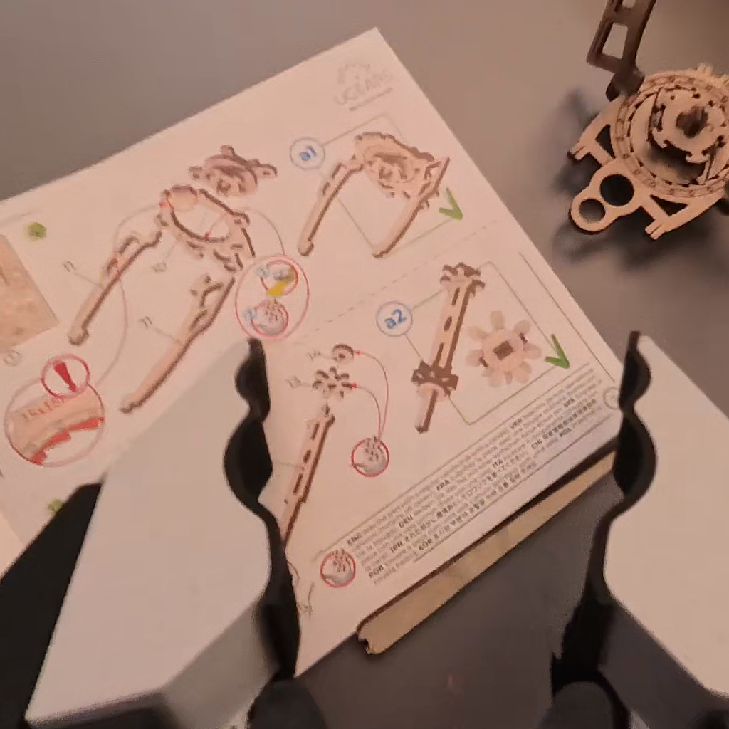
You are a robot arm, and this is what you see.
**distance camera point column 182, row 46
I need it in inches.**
7.1

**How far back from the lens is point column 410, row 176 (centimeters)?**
17.2

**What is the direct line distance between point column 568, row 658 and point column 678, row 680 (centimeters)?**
9.4

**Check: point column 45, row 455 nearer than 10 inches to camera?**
Yep.

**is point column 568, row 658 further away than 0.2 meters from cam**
Nope.

